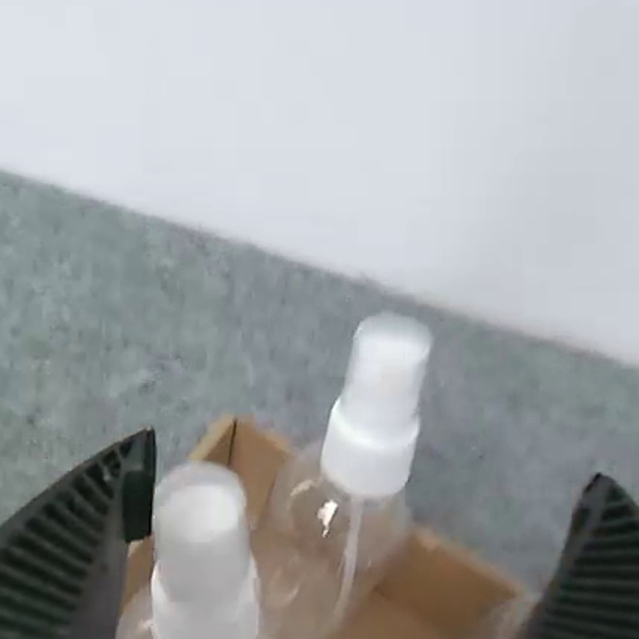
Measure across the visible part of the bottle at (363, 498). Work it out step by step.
Real size ≈ 4.5 cm
Opposite edges: (292, 460), (412, 525)
Size in pixels = √((412 - 292)² + (525 - 460)²) = 136 px
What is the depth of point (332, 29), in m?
0.304
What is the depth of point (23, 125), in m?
0.394
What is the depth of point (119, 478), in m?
0.109
